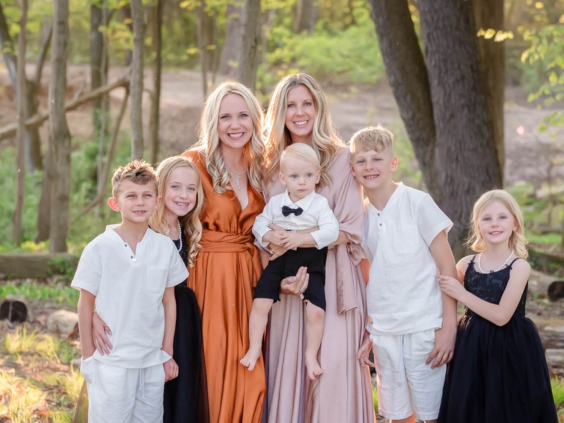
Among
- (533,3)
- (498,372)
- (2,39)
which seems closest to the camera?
(498,372)

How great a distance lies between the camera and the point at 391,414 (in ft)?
10.6

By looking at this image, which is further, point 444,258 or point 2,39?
point 2,39

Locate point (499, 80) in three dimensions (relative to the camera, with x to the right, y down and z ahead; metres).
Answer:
(2.66, -1.61, 7.65)

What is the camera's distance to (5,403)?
13.5 ft

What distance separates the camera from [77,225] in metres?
11.3

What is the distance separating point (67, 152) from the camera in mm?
8051

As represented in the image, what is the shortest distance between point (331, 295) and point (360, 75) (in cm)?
1436

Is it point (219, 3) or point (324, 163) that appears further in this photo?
point (219, 3)

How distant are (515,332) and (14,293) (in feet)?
18.8

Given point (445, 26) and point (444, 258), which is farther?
point (445, 26)

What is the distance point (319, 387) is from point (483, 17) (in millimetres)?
5589

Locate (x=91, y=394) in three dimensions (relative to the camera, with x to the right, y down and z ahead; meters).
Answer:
(-0.90, 0.86, 2.97)

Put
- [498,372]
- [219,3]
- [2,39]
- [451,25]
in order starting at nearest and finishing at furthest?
[498,372] → [451,25] → [219,3] → [2,39]

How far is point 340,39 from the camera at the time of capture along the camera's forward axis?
1647 centimetres

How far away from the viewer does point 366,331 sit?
3358 mm

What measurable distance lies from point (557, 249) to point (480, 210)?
8288 mm

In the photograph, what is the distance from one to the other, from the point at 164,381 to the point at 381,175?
1508mm

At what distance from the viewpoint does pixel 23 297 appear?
20.5 ft

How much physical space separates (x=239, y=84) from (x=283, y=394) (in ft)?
5.58

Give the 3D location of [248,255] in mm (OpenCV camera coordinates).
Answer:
(-185, 241, 3440)

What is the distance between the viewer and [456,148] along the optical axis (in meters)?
6.35

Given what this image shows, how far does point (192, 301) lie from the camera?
3260 millimetres
